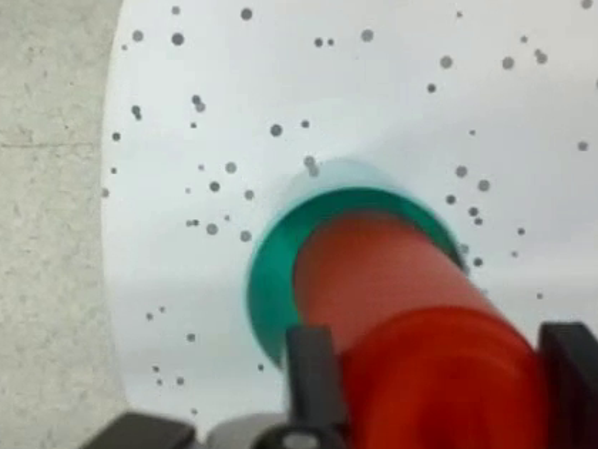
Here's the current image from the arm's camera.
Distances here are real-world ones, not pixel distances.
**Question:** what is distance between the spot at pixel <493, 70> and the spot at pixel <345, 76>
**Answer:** 38 millimeters

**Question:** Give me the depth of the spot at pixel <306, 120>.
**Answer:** 279 millimeters

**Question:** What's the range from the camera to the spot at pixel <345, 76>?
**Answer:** 277 millimeters

